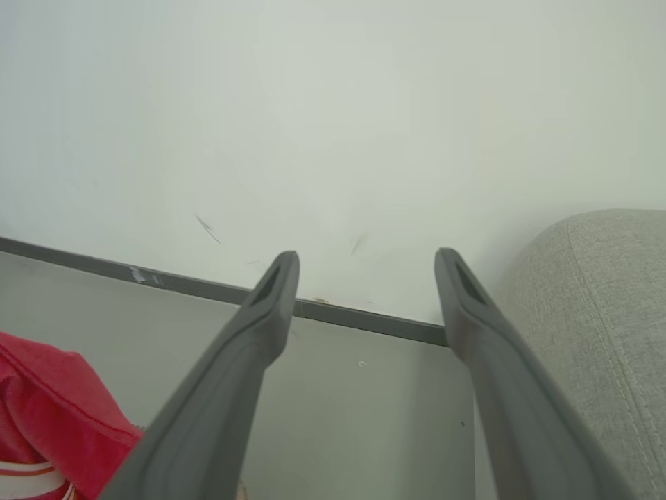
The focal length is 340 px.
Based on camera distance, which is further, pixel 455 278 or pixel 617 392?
pixel 617 392

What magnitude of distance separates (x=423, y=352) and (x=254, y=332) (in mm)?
526

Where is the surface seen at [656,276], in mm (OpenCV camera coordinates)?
(199, 17, 195)

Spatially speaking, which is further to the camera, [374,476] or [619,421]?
[374,476]

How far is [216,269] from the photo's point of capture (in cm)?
61.8

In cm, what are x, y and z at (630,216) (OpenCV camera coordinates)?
(24.1, -2.7, 25.9)

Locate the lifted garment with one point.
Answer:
(22, 417)

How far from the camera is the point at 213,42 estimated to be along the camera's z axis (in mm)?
368

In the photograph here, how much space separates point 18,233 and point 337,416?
77.9 centimetres

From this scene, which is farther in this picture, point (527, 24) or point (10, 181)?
point (10, 181)

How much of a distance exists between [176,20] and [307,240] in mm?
303

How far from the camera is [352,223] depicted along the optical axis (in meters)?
0.462

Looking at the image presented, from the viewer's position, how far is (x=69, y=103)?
1.576ft

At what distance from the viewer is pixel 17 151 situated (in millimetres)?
577

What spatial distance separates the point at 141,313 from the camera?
637mm

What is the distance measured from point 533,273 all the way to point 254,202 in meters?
0.362

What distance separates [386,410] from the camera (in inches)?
19.00

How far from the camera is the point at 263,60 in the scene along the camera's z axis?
363mm
